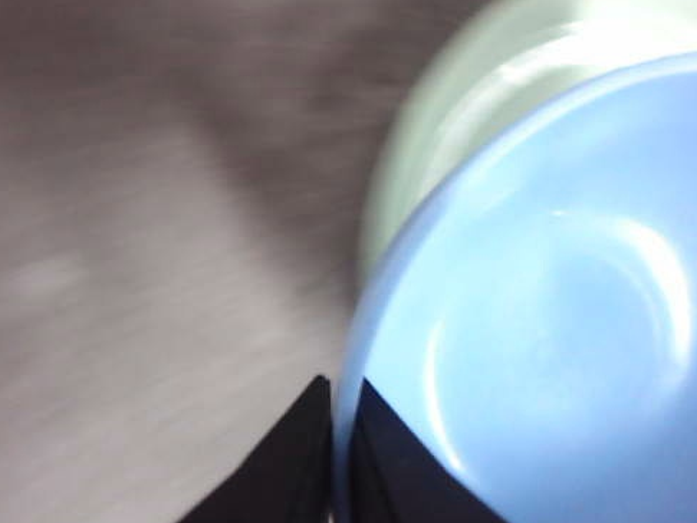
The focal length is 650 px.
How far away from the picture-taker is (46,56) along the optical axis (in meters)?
0.180

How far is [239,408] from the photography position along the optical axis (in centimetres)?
21.0

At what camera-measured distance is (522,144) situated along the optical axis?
0.418 feet

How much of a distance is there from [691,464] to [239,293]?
0.135m

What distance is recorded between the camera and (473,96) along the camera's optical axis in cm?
21.5

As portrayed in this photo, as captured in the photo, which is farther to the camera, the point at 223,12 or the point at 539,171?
the point at 223,12

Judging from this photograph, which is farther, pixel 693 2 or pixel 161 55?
pixel 693 2

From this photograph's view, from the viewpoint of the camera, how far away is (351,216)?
21.5cm

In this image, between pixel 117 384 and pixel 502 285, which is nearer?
pixel 502 285

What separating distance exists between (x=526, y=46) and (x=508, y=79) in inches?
0.49

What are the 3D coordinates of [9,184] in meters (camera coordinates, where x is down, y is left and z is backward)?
(-0.022, 0.095, -0.181)

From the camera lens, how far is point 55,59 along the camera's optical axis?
0.181m

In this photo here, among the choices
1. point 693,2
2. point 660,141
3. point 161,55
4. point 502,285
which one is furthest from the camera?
point 693,2

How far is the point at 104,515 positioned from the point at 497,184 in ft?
0.500

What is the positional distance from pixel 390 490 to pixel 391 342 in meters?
0.073

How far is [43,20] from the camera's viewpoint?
0.588ft

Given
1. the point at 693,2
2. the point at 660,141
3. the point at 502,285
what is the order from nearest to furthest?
1. the point at 660,141
2. the point at 502,285
3. the point at 693,2

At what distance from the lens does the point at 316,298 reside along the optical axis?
0.214 meters

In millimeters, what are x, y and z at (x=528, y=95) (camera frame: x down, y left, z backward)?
(-57, -62, -225)

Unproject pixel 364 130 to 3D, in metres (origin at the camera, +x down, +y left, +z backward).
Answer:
(-0.043, -0.005, -0.213)

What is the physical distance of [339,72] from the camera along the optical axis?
208 mm

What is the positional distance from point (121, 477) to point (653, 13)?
0.767ft

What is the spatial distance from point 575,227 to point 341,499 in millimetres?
96
